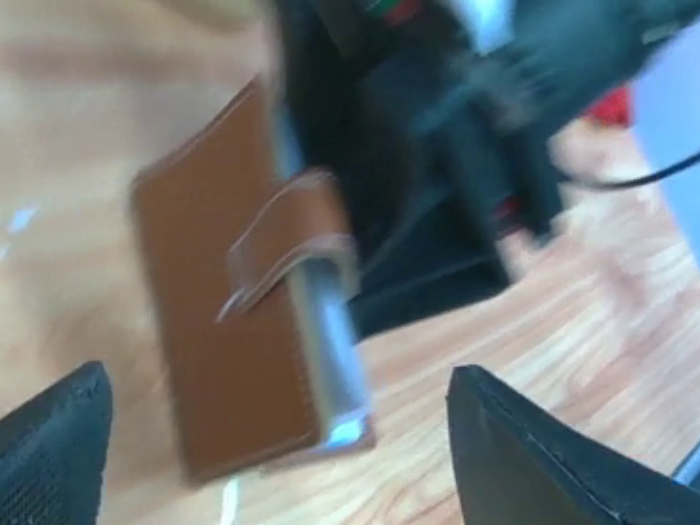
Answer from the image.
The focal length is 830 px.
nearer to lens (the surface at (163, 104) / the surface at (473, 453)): The surface at (473, 453).
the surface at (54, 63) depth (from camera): 28.0 cm.
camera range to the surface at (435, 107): 18.7 cm.
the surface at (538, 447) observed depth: 10.5 cm.
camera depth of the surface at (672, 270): 65.2 cm.
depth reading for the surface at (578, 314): 50.0 cm.
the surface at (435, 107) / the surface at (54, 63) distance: 15.7 cm.
